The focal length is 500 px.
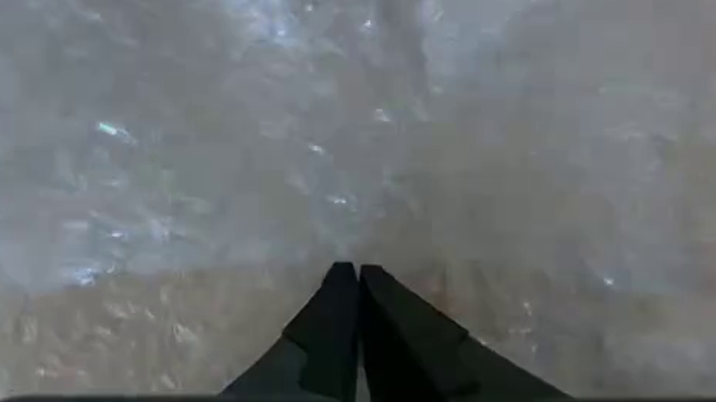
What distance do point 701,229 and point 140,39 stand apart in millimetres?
138

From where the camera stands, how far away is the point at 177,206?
0.105 meters

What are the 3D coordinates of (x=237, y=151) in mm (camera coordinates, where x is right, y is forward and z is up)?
(-28, 111, 11)

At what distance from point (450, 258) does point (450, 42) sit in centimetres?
5.5

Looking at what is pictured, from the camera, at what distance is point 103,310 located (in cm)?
9.6

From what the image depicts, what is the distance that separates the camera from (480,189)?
115mm

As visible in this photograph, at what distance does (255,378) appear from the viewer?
60 millimetres

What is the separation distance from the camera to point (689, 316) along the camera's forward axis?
112 millimetres

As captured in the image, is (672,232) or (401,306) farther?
(672,232)

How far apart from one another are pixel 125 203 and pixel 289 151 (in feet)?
0.124

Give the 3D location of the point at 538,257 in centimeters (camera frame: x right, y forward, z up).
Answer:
(3.9, 11.2, -1.2)

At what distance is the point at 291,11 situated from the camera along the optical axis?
0.407 ft

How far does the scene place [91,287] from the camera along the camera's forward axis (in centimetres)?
9.7

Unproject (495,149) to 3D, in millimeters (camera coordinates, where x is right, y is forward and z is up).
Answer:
(32, 119, 12)

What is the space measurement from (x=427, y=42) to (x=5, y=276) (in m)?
0.110

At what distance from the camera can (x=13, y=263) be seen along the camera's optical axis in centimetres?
9.7

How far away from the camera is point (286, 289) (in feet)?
0.337

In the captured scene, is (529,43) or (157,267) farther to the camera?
(529,43)

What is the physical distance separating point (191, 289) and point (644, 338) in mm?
95

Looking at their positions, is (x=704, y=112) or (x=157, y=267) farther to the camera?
(x=704, y=112)

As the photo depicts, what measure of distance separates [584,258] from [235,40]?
95 mm
